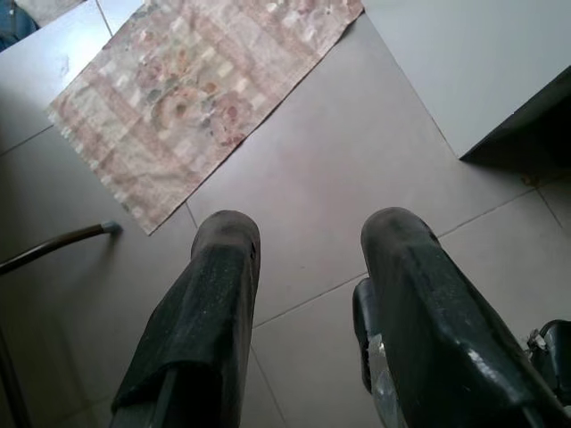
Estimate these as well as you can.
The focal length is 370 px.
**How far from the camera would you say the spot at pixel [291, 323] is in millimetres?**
667 mm

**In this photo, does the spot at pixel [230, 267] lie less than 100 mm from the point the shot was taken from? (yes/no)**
Yes

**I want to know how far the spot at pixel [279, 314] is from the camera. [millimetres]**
672 mm

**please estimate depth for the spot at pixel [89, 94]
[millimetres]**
777 mm

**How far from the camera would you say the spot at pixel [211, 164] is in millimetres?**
719 mm

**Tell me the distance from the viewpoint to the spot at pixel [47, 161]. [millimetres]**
782 mm

